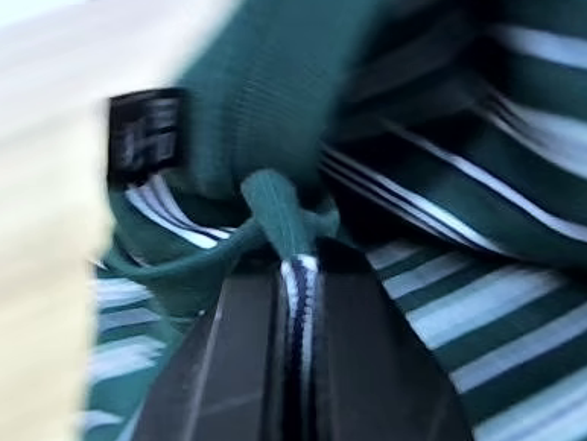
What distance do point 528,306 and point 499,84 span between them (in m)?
0.054

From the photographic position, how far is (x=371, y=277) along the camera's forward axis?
7.5cm

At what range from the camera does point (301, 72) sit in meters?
0.090

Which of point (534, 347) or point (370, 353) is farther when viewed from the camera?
point (534, 347)

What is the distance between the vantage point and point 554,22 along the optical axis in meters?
0.108

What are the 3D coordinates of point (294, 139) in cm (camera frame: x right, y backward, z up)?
(0.0, -9.5, 1.7)

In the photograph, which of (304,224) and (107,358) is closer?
(304,224)

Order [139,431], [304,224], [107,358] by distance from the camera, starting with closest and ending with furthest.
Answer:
1. [139,431]
2. [304,224]
3. [107,358]

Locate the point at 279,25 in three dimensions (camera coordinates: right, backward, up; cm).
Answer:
(-0.3, -8.8, 3.8)

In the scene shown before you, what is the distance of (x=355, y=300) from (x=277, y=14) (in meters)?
0.056

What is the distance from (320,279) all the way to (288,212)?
0.064 ft

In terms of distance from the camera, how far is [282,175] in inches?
3.87

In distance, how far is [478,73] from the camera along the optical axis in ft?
0.368

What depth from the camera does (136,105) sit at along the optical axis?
0.098 metres

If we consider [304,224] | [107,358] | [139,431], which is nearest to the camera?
[139,431]

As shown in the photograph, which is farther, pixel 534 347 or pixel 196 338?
pixel 534 347

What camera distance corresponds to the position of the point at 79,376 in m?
0.145

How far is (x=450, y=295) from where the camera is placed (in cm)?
11.8

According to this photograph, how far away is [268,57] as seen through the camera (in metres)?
0.089

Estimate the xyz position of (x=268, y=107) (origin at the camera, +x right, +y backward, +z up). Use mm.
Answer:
(-5, -93, 23)
